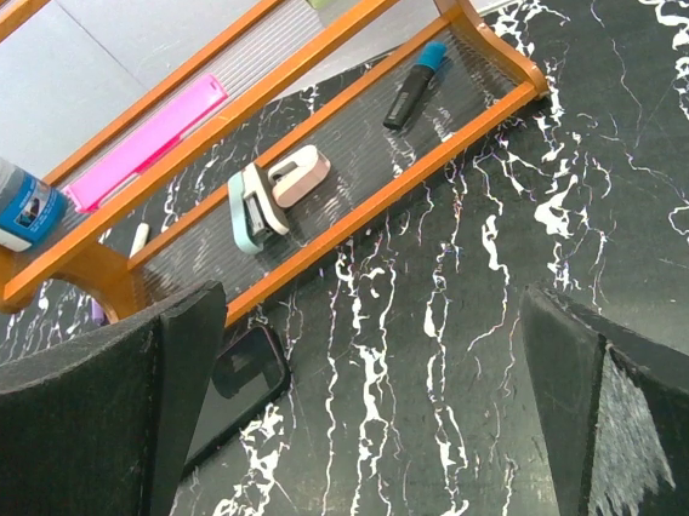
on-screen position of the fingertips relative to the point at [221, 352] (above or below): above
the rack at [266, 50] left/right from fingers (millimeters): left: 101
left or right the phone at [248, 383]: left
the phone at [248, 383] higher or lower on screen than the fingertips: lower
